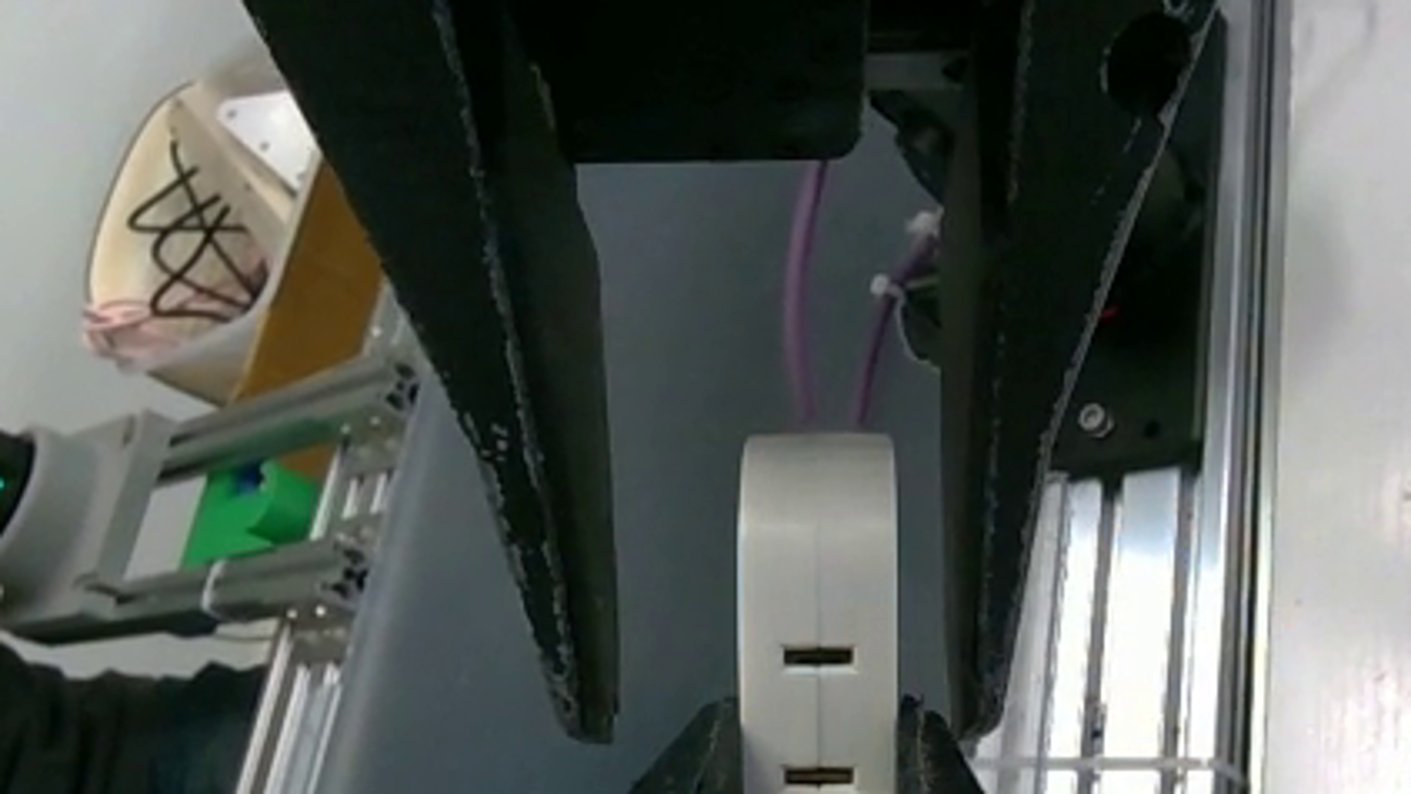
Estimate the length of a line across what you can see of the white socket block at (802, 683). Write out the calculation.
True size ≈ 1.6 cm
Endpoints: (738, 683), (895, 683)
Apparent size = 895 - 738 = 157 px
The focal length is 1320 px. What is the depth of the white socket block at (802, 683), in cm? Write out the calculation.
Depth = focal length · true size / apparent size = 1320 · 1.6 / 157 = 13.5 cm
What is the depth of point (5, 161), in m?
1.916
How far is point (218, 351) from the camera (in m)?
1.159
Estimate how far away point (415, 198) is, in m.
0.119
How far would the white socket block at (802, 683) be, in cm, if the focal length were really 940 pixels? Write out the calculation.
Depth = focal length · true size / apparent size = 940 · 1.6 / 157 = 9.6 cm
